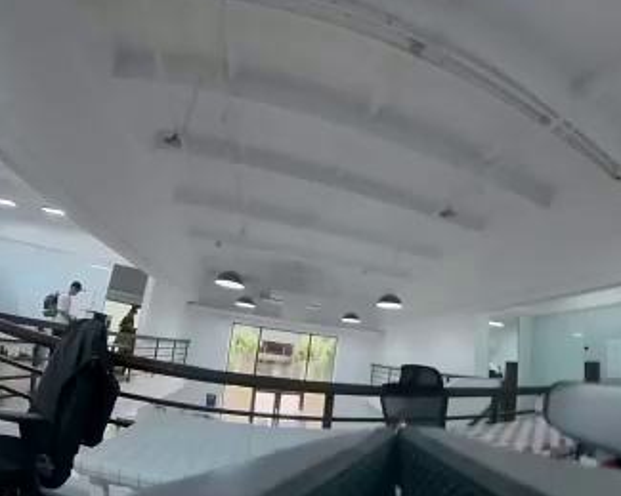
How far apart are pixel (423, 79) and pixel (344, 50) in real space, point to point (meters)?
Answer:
approx. 0.723 meters
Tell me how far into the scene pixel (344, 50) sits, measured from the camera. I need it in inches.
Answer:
approx. 88.8 inches
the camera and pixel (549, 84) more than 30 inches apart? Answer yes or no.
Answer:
yes
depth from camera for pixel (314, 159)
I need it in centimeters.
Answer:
approx. 372.7 centimeters
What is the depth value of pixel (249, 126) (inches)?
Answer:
approx. 132.2 inches
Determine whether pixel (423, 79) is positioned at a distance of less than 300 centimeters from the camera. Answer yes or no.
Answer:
yes
